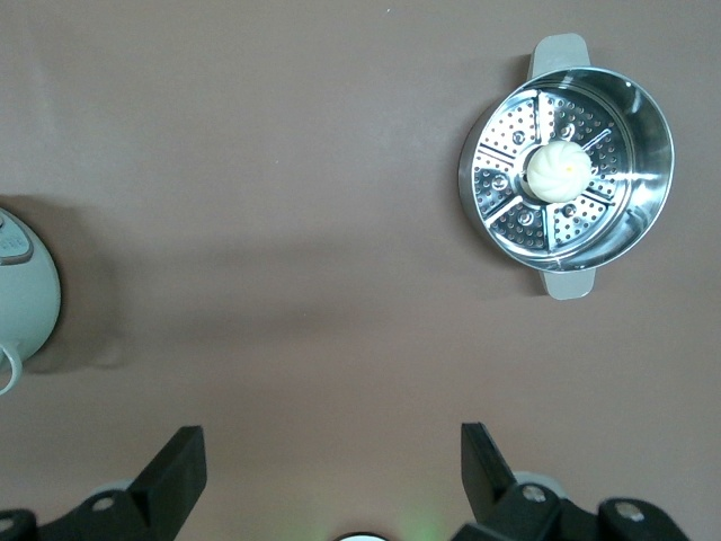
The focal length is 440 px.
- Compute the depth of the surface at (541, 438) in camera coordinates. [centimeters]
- Estimated at 66.5 cm.
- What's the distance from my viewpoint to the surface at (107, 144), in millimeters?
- I'd estimate 578 mm.
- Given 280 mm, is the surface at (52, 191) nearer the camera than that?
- no
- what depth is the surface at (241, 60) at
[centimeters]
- Maybe 55.7 cm.
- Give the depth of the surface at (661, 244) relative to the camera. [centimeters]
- Close to 60.5 cm.
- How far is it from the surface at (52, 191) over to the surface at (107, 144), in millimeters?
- Approximately 102 mm.
